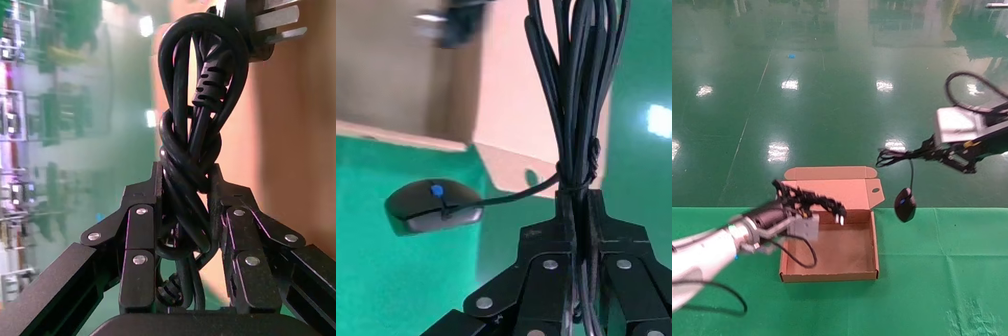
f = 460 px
measured depth of the box at x=359, y=127	0.415 m
straight-line distance the box at x=359, y=127 to the point at x=354, y=152	0.053 m
measured distance the point at x=523, y=93 to the point at x=372, y=293	0.260 m
camera-to-point at x=523, y=93 distance	0.505 m
camera distance difference the point at x=614, y=93 vs the point at x=349, y=160	0.162 m
